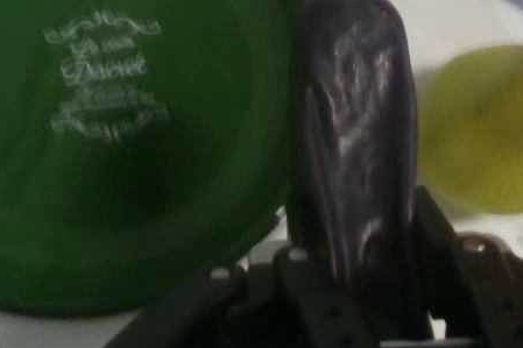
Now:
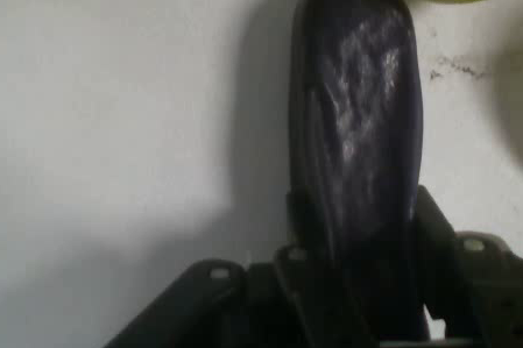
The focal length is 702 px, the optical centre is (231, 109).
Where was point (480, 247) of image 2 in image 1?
on the gripper
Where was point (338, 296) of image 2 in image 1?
on the gripper
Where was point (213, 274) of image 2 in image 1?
on the gripper
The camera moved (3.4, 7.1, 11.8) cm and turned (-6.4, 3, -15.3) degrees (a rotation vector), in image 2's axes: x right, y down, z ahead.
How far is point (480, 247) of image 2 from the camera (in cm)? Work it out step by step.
In image 1: it moves with the camera, so can't triangulate
Depth by eye ≈ 13.8 cm
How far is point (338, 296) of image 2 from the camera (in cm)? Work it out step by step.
In image 1: it moves with the camera, so can't triangulate
Depth by eye ≈ 11.7 cm
